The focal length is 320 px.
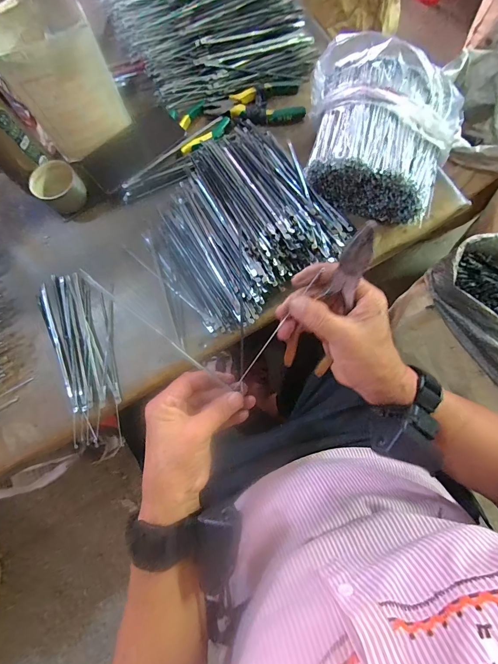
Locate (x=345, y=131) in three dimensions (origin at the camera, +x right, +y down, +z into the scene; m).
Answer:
(0.124, -0.257, 0.406)

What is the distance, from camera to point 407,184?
393 mm

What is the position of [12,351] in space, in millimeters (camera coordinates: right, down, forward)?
(-320, 26, 442)

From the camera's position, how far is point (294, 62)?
1.713ft

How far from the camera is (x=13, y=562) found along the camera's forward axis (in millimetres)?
955

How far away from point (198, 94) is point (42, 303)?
0.397 meters

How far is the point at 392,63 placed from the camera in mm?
404

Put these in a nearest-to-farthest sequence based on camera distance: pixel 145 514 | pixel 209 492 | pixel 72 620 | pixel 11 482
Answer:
pixel 145 514, pixel 209 492, pixel 11 482, pixel 72 620

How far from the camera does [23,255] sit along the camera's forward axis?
1.584 ft

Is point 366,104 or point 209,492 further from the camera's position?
point 209,492

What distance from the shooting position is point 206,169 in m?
0.444

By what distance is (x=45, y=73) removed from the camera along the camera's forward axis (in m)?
0.377

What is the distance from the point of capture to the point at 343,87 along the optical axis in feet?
1.419

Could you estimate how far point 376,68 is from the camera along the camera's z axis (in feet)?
1.349

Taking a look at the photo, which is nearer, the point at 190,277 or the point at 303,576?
the point at 303,576

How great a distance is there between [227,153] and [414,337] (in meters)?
0.456

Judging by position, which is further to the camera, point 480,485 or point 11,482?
point 11,482

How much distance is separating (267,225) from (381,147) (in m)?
0.170

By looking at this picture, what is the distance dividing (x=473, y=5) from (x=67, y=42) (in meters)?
1.713

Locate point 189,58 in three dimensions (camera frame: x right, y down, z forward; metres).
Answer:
(-0.090, -0.414, 0.482)

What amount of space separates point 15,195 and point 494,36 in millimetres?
1715

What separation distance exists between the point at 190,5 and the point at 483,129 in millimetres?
914

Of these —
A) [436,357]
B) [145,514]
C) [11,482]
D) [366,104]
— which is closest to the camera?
[145,514]
